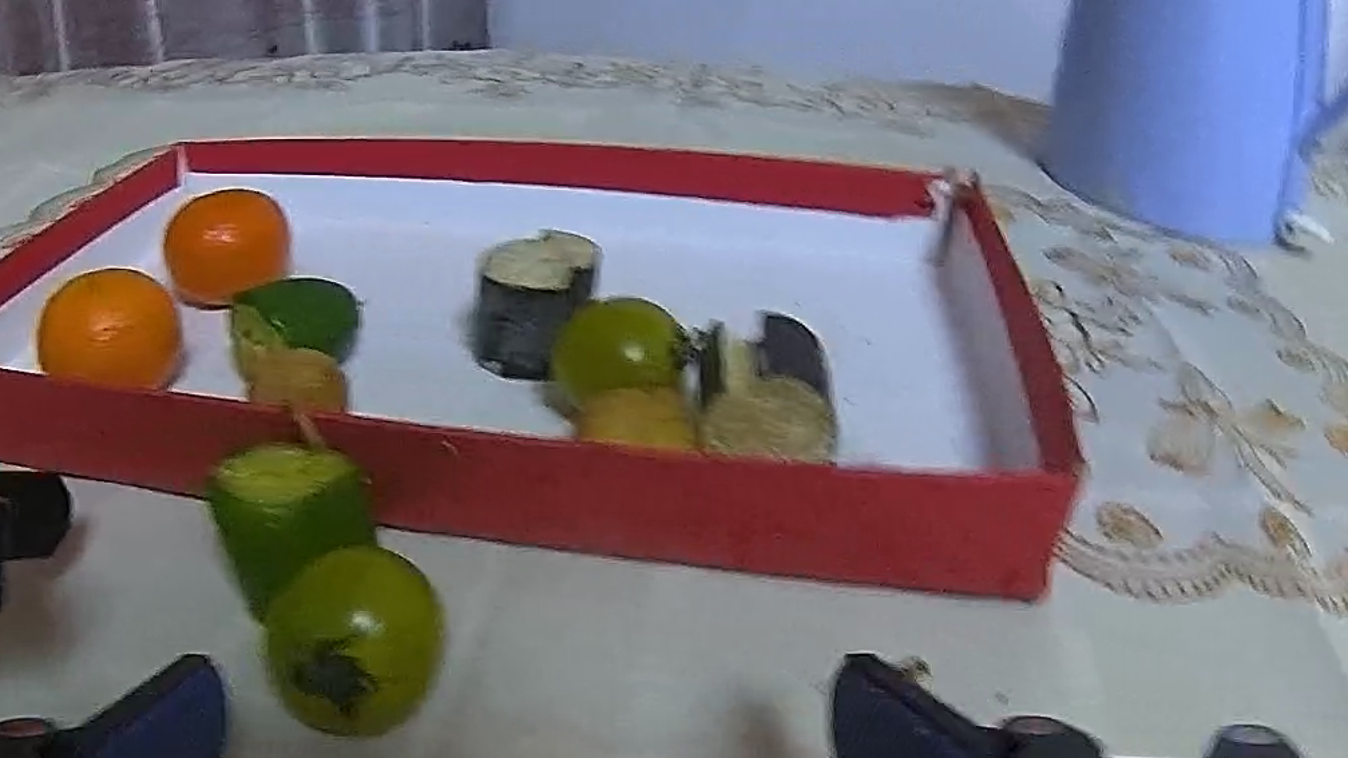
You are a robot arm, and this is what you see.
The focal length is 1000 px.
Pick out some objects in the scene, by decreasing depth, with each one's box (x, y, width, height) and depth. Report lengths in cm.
orange fruit: [163, 187, 127, 120]; 31.7 cm
dark eggplant piece: [471, 231, 129, 150]; 27.6 cm
orange fruit: [36, 267, 146, 122]; 26.3 cm
green round fruit: [550, 298, 141, 114]; 25.5 cm
dark eggplant piece: [697, 314, 140, 150]; 22.8 cm
green vegetable piece: [206, 444, 170, 175]; 19.3 cm
green round fruit: [265, 545, 180, 192]; 16.8 cm

